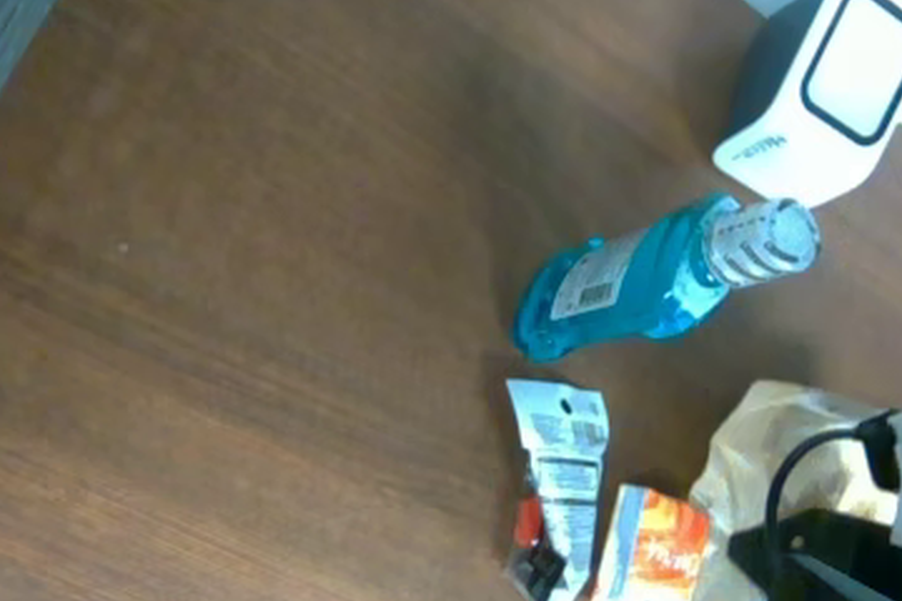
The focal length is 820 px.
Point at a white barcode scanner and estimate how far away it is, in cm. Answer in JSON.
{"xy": [838, 46], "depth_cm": 49.7}
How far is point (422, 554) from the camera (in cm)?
43.1
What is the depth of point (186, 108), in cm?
41.7
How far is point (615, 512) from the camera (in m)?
0.471
